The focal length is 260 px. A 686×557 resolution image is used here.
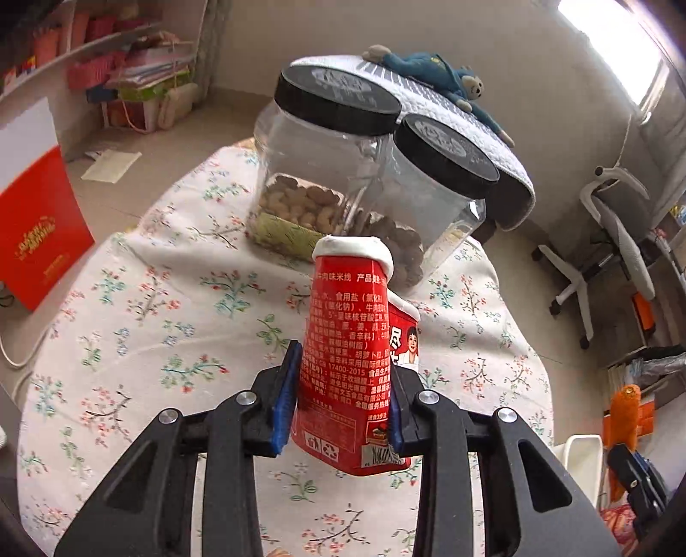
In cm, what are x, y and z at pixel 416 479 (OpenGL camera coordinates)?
(6.8, -17.0, -17.5)

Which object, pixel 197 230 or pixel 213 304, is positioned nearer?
pixel 213 304

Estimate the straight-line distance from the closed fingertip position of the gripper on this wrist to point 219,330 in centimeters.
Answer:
11.7

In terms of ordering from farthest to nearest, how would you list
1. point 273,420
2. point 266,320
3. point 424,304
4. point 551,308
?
point 551,308, point 424,304, point 266,320, point 273,420

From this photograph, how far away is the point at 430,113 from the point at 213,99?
3.361 feet

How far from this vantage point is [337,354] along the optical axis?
0.276 ft

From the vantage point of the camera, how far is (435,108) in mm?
393

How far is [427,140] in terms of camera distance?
0.157m

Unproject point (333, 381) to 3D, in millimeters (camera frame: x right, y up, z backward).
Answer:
(-1, -32, -83)

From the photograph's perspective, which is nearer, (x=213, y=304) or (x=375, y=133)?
(x=375, y=133)

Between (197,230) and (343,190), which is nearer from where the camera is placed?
(343,190)

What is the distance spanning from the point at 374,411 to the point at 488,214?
0.550 meters

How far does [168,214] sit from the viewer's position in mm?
240

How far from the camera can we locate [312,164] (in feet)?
0.556

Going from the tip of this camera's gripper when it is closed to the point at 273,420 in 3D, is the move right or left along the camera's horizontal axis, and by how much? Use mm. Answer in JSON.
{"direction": "left", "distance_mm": 19}

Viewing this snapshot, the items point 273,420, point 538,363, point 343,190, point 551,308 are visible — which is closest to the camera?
point 273,420

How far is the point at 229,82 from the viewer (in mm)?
835

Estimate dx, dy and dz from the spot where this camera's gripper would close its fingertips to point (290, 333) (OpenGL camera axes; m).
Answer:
(-0.040, -0.007, -0.087)

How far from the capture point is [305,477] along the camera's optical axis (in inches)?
6.18

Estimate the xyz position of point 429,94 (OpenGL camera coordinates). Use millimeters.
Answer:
(215, 443, -473)

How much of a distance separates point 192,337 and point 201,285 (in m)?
0.049

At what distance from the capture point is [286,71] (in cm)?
13.8

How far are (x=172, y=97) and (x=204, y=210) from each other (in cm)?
83.9

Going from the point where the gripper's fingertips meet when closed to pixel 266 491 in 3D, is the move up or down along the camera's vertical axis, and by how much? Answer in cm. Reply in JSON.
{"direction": "down", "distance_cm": 11.5}

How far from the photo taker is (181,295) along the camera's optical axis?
0.202 metres

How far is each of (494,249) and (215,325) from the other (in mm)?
1041

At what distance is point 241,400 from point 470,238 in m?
0.402
